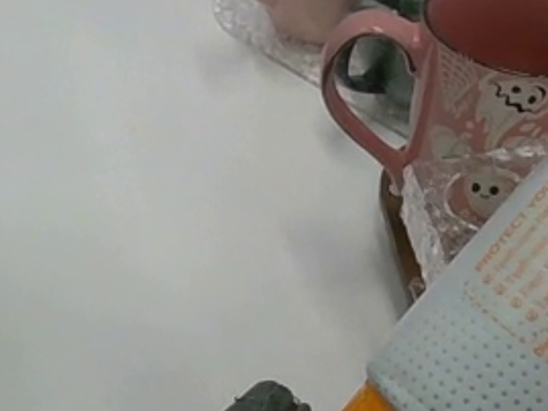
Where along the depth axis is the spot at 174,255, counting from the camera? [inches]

18.8in

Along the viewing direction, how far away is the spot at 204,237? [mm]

487mm

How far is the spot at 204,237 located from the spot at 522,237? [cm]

37.4cm

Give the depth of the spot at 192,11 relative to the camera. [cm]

64.9cm

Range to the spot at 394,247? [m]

0.456m

